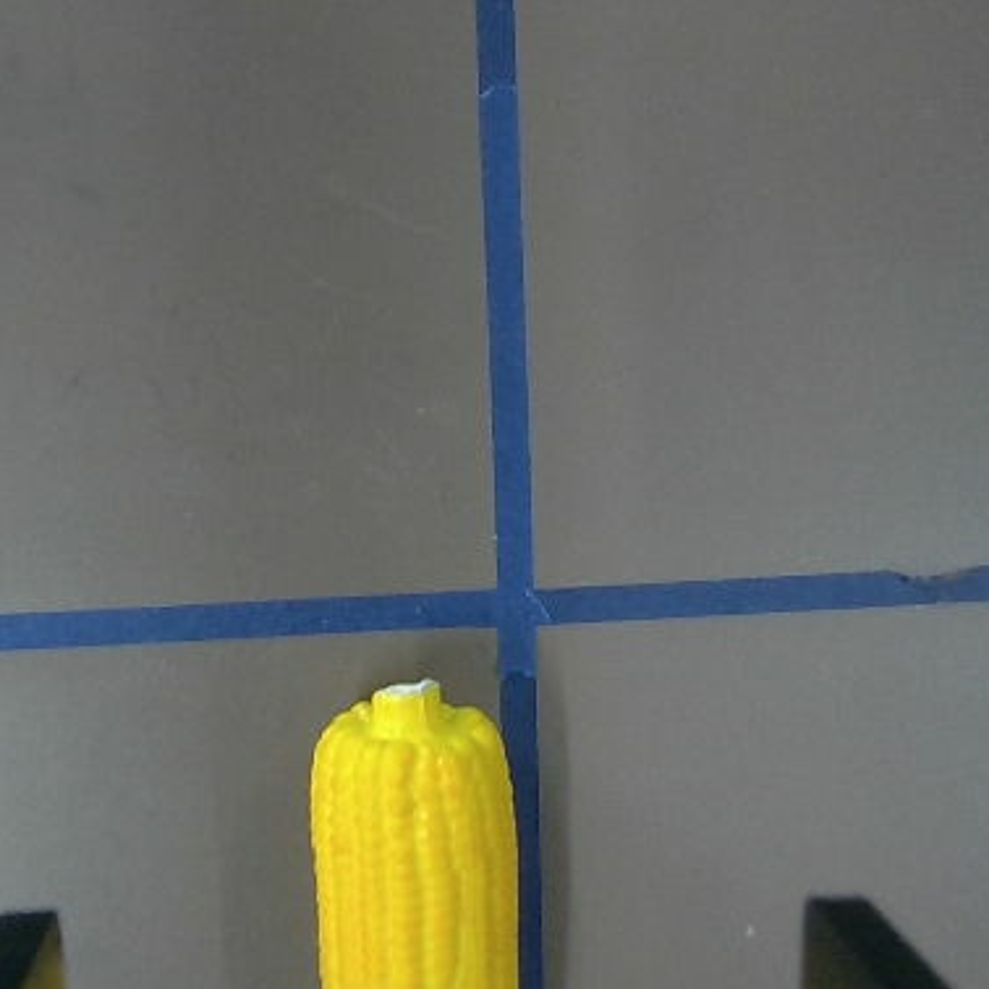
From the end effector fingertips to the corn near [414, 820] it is 12 cm.
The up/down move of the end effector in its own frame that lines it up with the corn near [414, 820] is 3 cm down.
